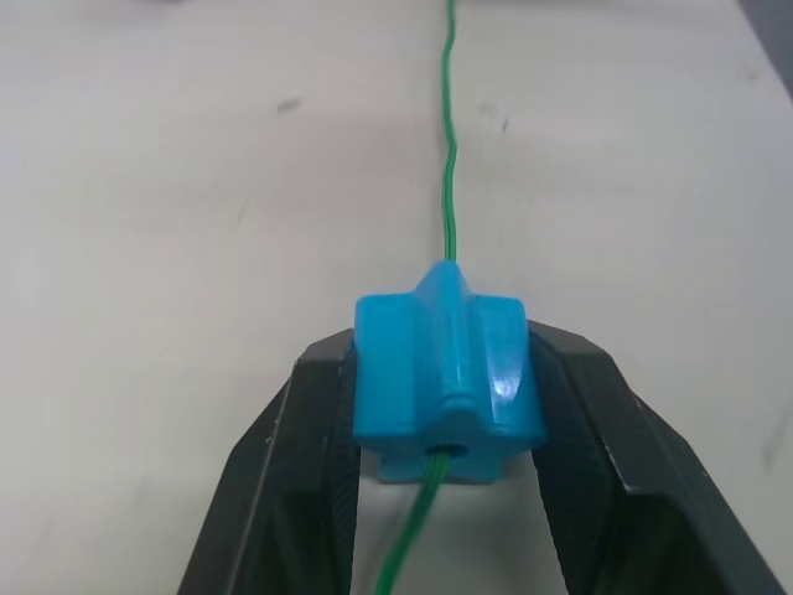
From where this photo was taken, how far away is the bright blue block? Reply in plain English.
The bright blue block sits about 2.9 inches away.
For a two-finger grasp, how wide is the bright blue block? Reply in plain English.
It's about 1.2 inches across.
